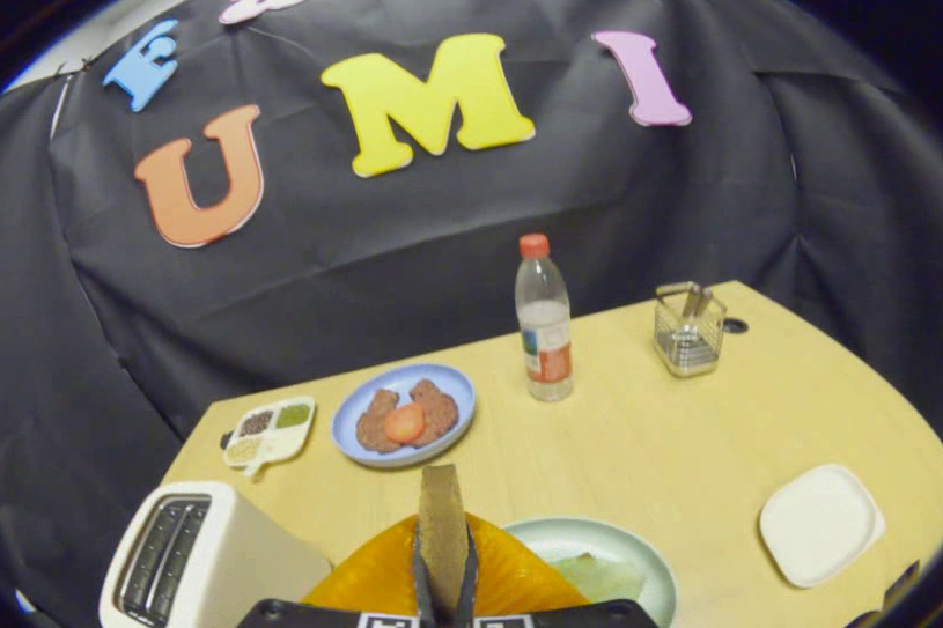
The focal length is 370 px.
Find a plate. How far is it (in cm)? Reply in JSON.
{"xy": [407, 376], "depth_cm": 60.2}
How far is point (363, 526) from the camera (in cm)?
36.9
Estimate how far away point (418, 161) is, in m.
0.63
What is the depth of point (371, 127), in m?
0.58
